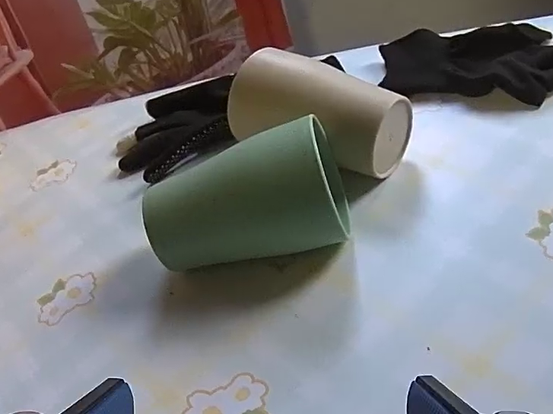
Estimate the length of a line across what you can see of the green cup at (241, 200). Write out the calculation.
True size ≈ 6.1 cm
Edges: (224, 151), (261, 256)
Apparent size = √((261 - 224)² + (256 - 151)²) = 111 px
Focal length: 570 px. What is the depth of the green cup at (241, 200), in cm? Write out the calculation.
Distance = focal length × true size / apparent size = 570 × 6.1 / 111 = 31.3 cm
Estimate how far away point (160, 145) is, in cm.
44.1
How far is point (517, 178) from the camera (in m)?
0.331
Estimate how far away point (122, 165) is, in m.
0.442
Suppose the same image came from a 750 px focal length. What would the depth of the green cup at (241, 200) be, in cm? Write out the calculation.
Distance = focal length × true size / apparent size = 750 × 6.1 / 111 = 41.2 cm
